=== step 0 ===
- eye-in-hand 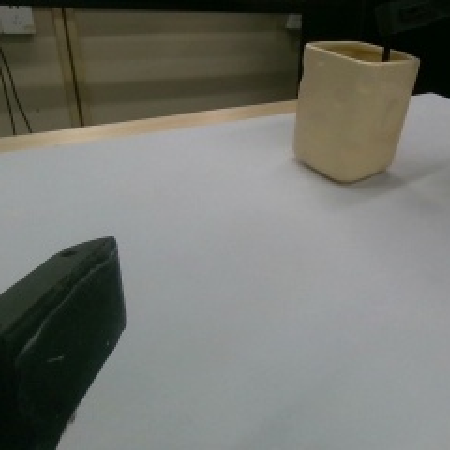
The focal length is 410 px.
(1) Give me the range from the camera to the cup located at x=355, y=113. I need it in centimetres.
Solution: About 33.4 cm.
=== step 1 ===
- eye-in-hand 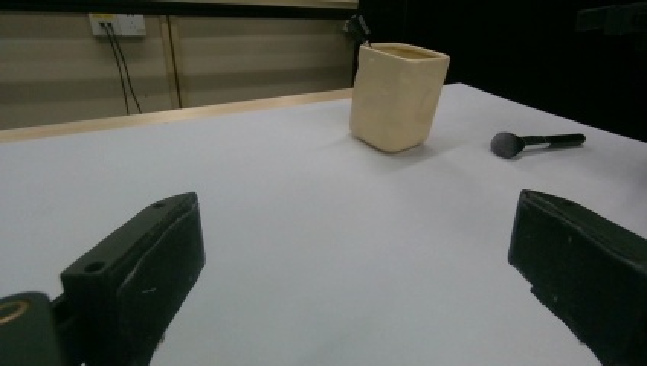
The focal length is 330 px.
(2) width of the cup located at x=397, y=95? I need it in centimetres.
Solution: About 9.6 cm.
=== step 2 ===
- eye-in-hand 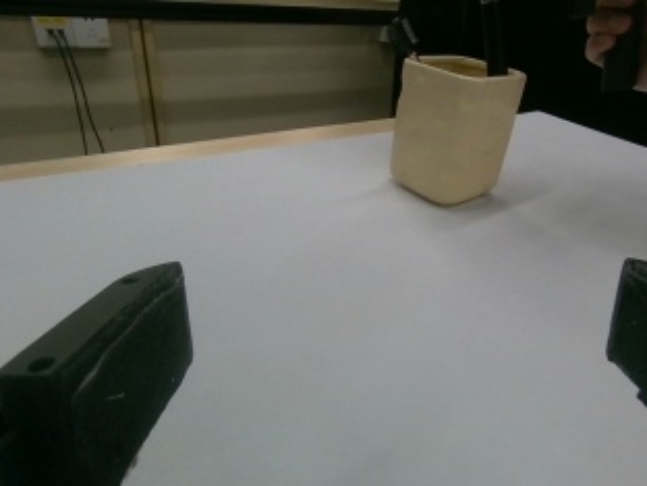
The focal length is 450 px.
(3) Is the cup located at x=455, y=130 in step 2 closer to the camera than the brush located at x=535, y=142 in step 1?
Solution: Yes.
